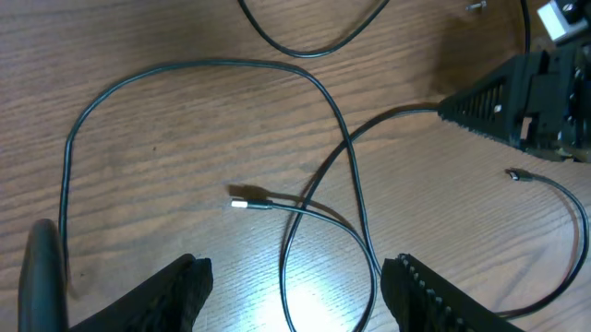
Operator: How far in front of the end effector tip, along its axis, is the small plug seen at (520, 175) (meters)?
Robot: Around 0.225 meters.
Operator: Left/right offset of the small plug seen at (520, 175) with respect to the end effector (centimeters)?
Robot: 25.0 centimeters right.
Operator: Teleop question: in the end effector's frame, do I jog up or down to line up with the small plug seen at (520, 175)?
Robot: Down.
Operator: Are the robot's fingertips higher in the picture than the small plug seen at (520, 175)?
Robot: No.
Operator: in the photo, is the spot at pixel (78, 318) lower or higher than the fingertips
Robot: Lower.
